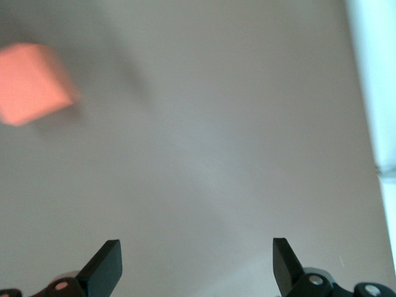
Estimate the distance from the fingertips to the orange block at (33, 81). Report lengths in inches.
9.5
